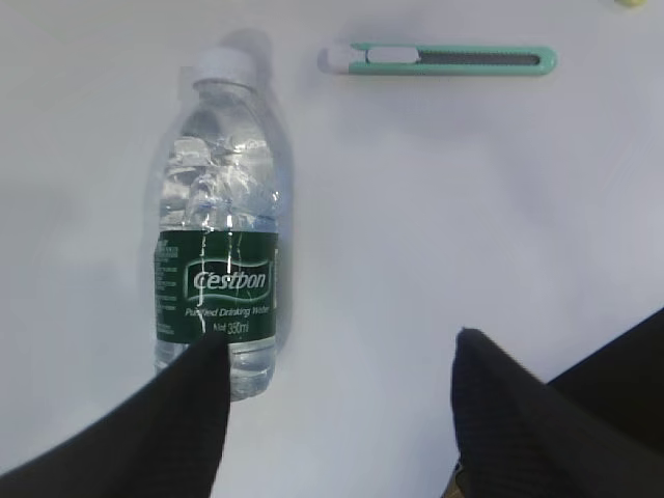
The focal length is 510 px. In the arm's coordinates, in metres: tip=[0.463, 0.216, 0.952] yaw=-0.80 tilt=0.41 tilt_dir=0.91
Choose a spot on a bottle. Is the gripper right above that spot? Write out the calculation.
Bottle: pixel (220, 204)
Going straight down, the gripper lands at: (356, 297)
Error right in the image ~ -0.066 m
Error up in the image ~ 0.049 m
Image right, in the arm's axes = (cos(yaw), sin(yaw)) = (cos(-0.80), sin(-0.80)) = (0.697, -0.717)
Image up, in the arm's axes = (-sin(yaw), cos(yaw)) = (0.717, 0.697)
Move = error right * image right + error up * image up = -0.066 * (0.697, -0.717) + 0.049 * (0.717, 0.697) = (-0.011, 0.081) m
Target = tip + move = (0.463, 0.216) + (-0.011, 0.081) = (0.452, 0.297) m
Length of the move = sqrt((-0.011)**2 + 0.081**2) = 0.082 m
Lined up (within 0.02 m)? 0.082 >= 0.02, so no
